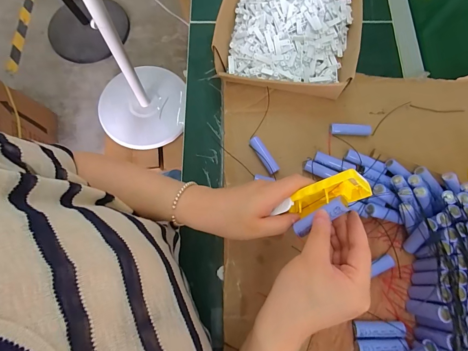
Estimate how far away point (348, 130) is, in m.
0.47
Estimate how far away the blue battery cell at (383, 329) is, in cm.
38.4
